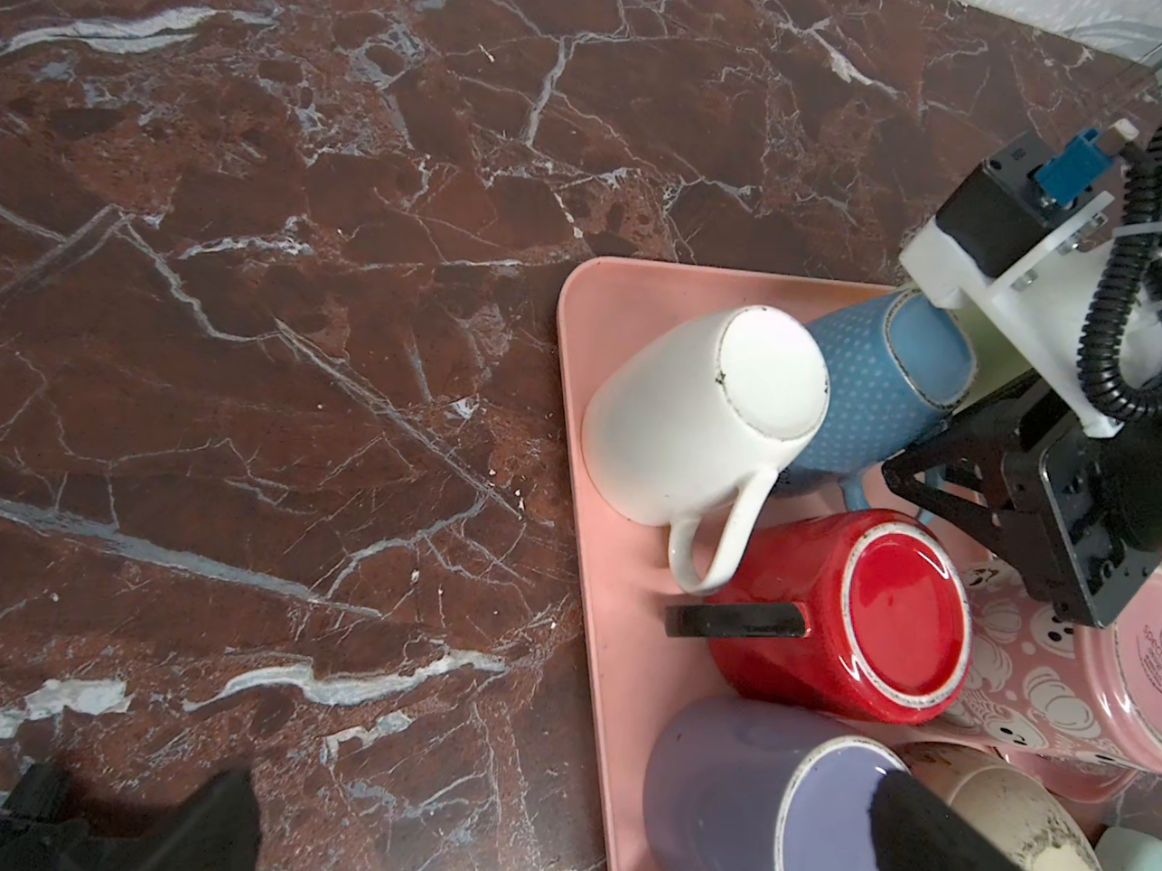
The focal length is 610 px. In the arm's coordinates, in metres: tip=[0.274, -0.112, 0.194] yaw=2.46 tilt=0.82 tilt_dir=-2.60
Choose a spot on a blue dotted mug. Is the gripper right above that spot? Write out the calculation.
Blue dotted mug: pixel (879, 382)
Going straight down, the gripper lands at: (416, 714)
Gap right in the picture ≈ 0.174 m
Gap up in the picture ≈ 0.127 m
Picture right, in the arm's axes = (cos(yaw), sin(yaw)) = (cos(2.46), sin(2.46)) = (-0.777, 0.630)
Picture up, in the arm's axes = (-sin(yaw), cos(yaw)) = (-0.630, -0.777)
Move = gap right × picture right + gap up × picture up = 0.174 × (-0.777, 0.630) + 0.127 × (-0.630, -0.777) = (-0.215, 0.011) m
Goal = tip + move = (0.274, -0.112) + (-0.215, 0.011) = (0.059, -0.101) m
Distance to move = √((-0.215)² + 0.011²) = 0.215 m
Lined up (within 0.02 m)? 0.215 ≥ 0.02, so no
